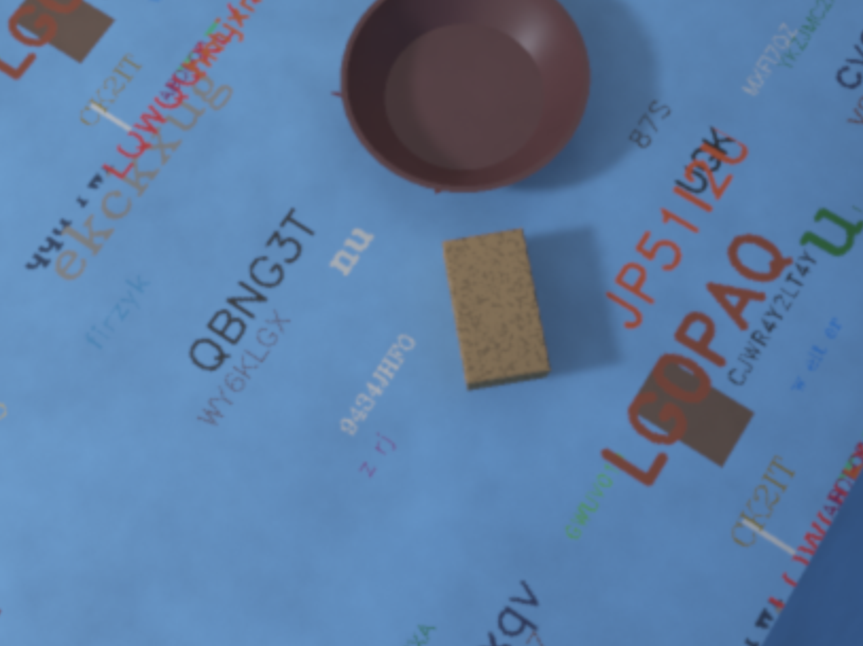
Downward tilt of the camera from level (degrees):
77
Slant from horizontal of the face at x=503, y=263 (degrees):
0
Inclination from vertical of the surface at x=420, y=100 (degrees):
90
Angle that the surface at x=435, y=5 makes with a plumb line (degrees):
42
